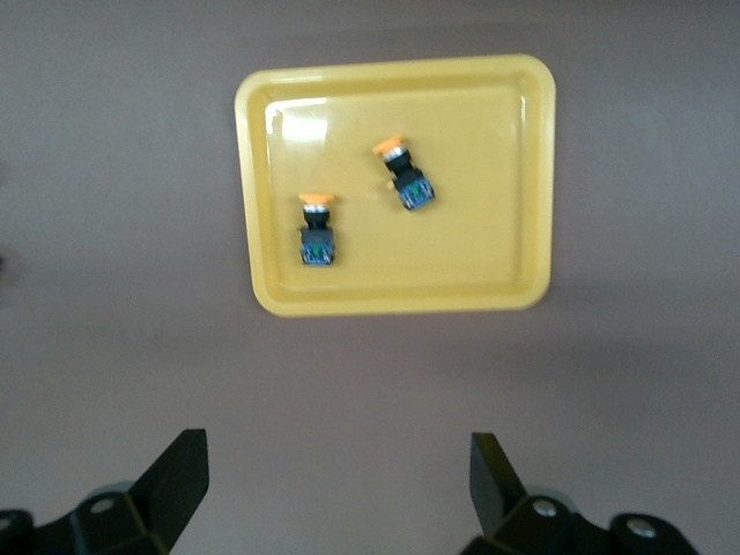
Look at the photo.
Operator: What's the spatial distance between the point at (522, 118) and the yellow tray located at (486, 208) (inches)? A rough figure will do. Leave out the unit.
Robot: 4
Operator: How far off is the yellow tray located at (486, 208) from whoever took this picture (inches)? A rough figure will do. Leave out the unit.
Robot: 20
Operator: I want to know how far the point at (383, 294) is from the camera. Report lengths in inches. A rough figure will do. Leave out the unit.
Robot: 21
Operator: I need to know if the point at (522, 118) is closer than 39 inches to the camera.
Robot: Yes
